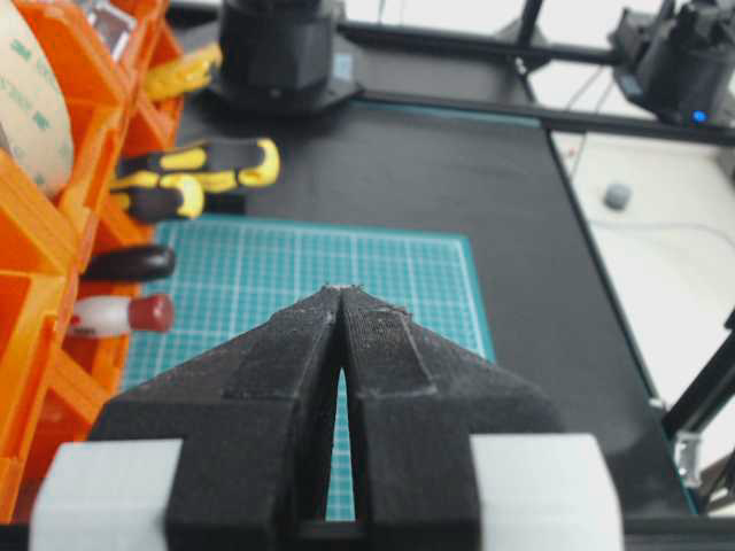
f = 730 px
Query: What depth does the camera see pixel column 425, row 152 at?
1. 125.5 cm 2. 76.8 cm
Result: 2
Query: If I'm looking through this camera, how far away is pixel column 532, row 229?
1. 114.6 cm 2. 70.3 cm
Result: 2
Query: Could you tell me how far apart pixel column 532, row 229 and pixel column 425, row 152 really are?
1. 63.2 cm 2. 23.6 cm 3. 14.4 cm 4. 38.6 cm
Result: 3
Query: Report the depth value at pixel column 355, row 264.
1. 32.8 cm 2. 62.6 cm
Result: 2
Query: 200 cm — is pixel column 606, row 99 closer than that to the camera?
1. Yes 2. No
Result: 1
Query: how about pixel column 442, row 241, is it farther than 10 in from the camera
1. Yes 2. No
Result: 1
